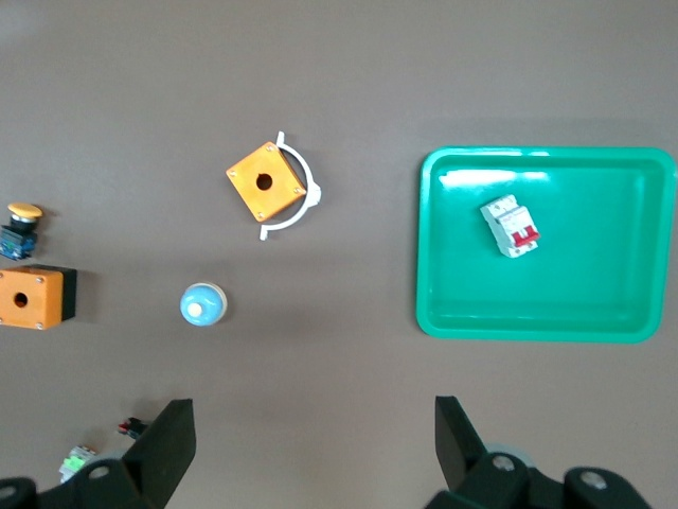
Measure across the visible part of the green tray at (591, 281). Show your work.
Actual size ≈ 26.0 cm
Opposite edges: (543, 339), (548, 147)
Size in pixels = √((548 - 543)² + (339 - 147)²) = 192 px
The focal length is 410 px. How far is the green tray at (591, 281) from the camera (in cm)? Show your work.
Depth = focal length × actual size / size in pixels = 410 × 26.0 / 192 = 55.5 cm
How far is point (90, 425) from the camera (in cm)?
65.3
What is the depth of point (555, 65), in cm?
54.8
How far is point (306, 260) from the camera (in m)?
0.600
